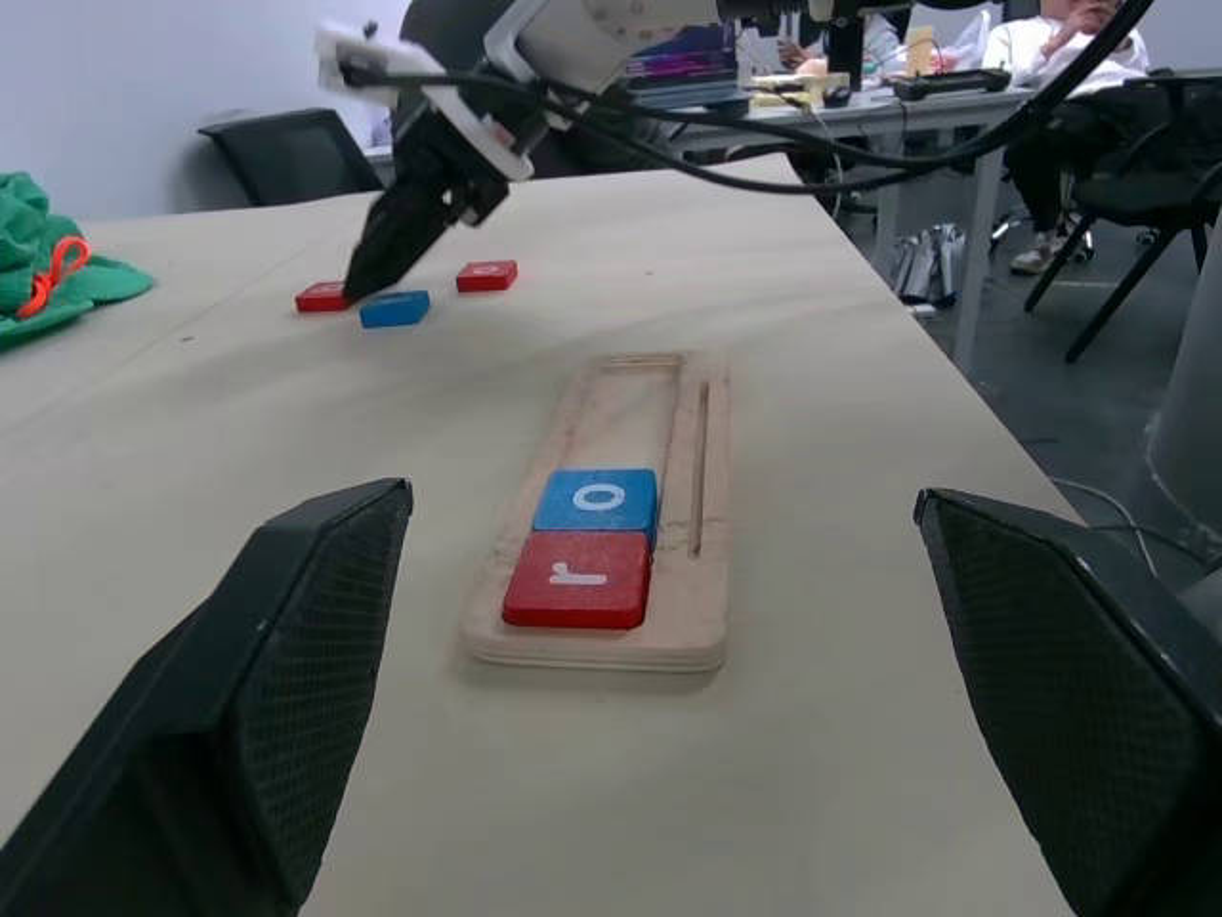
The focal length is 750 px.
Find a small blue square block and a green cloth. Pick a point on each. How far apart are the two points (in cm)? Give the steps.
Small blue square block: at (617, 497), depth: about 19.9 cm
Green cloth: at (31, 230), depth: about 45.5 cm
Difference across the image: about 38.9 cm
Depth difference = 45.5 - 19.9 = 25.6 cm
Distance = sqrt(difference across the image^2 + depth difference^2) = sqrt(38.9^2 + 25.6^2) = 46.6 cm
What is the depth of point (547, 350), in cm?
33.5
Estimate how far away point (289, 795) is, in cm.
6.4
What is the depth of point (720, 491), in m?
0.202
